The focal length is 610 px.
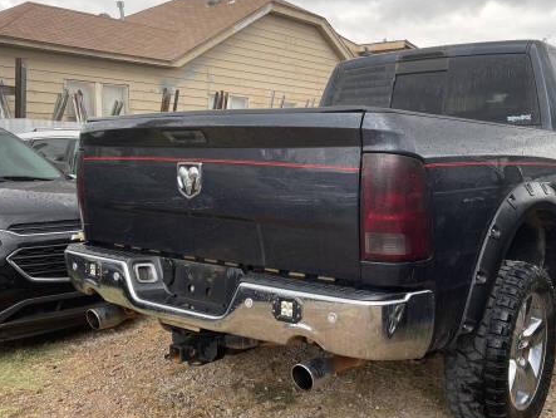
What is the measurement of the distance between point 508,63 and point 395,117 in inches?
70.9

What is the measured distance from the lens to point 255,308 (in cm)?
237

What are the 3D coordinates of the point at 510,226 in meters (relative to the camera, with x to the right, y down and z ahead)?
(1.02, 0.08, 2.62)

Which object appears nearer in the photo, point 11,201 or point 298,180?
point 298,180

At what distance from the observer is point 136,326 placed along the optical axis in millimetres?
4784

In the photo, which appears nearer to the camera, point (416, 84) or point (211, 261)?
point (211, 261)

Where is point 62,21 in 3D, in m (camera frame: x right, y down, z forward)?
(-4.48, -3.89, 13.13)

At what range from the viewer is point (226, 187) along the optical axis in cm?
254

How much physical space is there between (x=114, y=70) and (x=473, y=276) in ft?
38.4

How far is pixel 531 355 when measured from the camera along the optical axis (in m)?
2.97

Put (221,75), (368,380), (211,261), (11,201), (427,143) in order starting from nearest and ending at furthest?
(427,143) → (211,261) → (368,380) → (11,201) → (221,75)

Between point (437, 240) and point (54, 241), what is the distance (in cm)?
287

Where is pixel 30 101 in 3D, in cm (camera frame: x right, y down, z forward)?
(-452, -197, 1153)

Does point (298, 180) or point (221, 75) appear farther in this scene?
point (221, 75)

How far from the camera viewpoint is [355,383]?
352 cm

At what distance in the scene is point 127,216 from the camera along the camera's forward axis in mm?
3008

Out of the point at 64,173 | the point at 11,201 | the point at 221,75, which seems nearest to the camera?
the point at 11,201

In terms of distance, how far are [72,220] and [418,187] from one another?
2921 millimetres

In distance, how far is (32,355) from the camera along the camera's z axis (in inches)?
168

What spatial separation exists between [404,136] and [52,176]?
3930mm

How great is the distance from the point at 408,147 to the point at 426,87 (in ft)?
6.53

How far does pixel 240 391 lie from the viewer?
348 centimetres

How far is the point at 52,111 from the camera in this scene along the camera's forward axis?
11.9 metres
